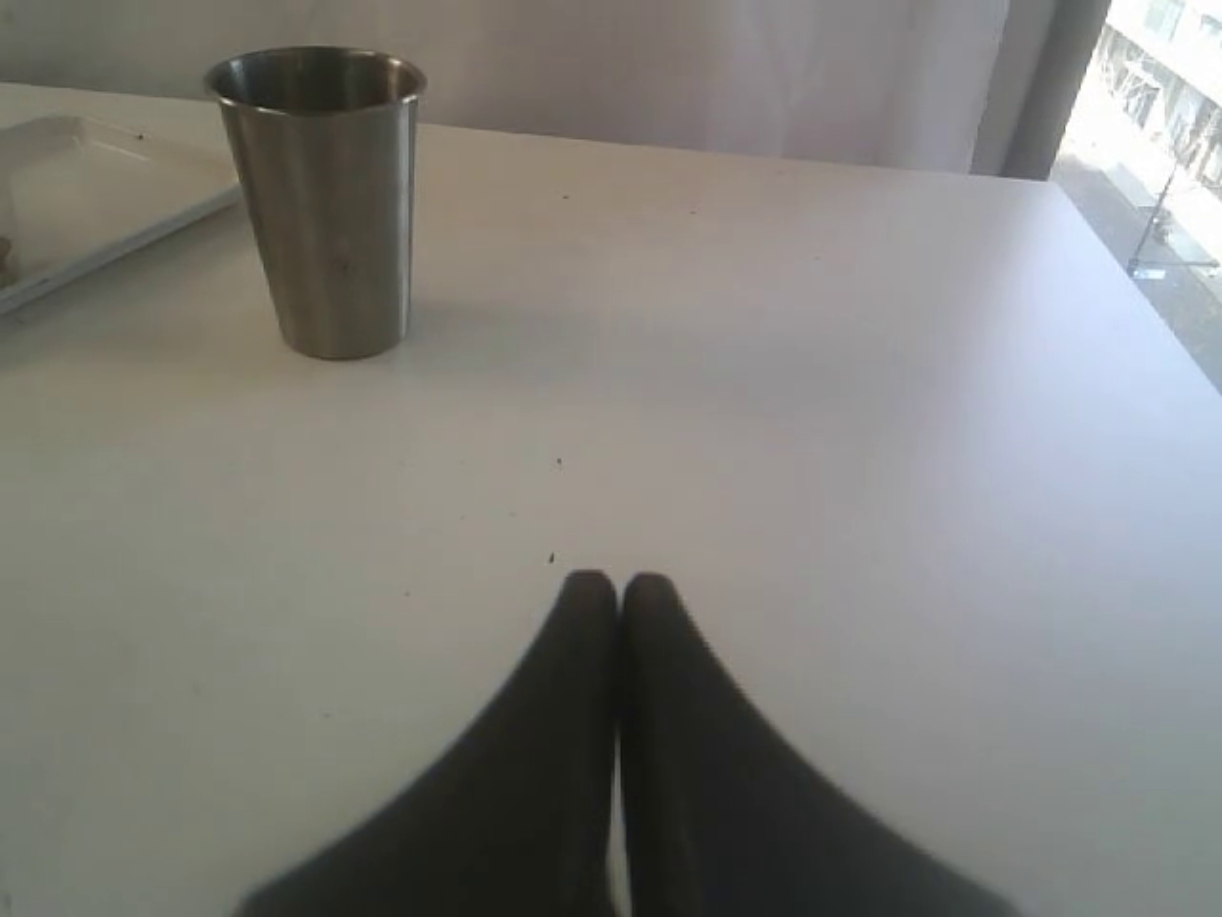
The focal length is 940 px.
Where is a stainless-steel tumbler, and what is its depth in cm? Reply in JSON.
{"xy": [319, 119], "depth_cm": 37.0}
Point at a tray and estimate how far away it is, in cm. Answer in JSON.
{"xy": [90, 190], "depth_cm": 59.4}
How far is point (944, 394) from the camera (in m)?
0.462
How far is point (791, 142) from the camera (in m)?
0.731
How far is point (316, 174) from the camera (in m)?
0.386
